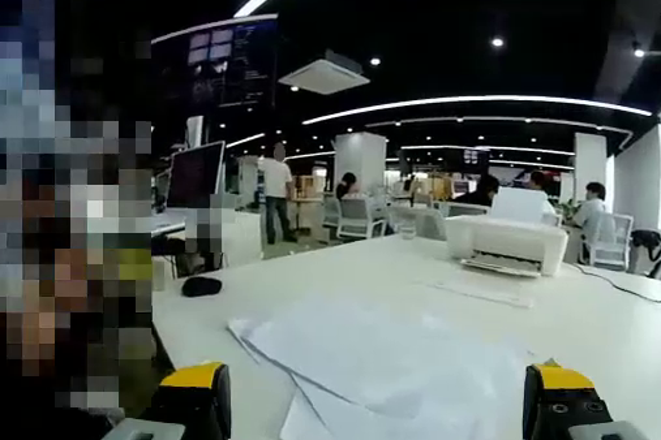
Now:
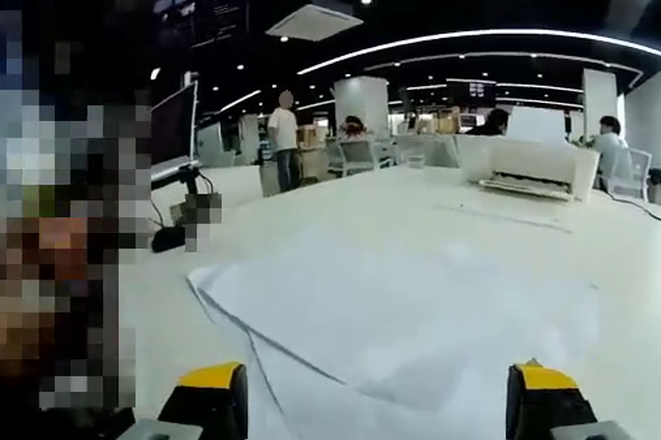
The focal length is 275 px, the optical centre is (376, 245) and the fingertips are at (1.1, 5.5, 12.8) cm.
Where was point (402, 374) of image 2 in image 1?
[390, 400]
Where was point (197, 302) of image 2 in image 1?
[240, 347]
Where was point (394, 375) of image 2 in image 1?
[385, 400]
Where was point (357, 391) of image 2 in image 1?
[367, 408]
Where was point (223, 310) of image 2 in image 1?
[264, 355]
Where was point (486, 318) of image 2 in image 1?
[447, 372]
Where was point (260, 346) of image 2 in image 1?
[301, 384]
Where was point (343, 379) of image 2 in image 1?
[354, 400]
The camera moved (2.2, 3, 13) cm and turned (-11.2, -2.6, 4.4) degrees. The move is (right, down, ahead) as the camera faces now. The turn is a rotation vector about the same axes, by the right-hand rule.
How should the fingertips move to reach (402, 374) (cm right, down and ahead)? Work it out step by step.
Same point in image 1: (390, 400)
Lens distortion: too large to triangulate
Depth by eye ~ 16.5 cm
Right of the camera ~ 1.7 cm
Down from the camera ~ 8.4 cm
From the fingertips = (right, down, depth) - fingertips = (1.7, 8.4, 16.5) - (1.1, 5.5, 12.8) = (0.6, 2.9, 3.7) cm
Is that point where the fingertips would close? no
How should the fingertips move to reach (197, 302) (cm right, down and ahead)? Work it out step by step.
Same point in image 1: (240, 347)
Lens distortion: too large to triangulate
Depth by eye ~ 24.9 cm
Right of the camera ~ -19.5 cm
Down from the camera ~ 6.3 cm
From the fingertips = (right, down, depth) - fingertips = (-19.5, 6.3, 24.9) - (1.1, 5.5, 12.8) = (-20.6, 0.8, 12.1) cm
Is that point where the fingertips would close? no
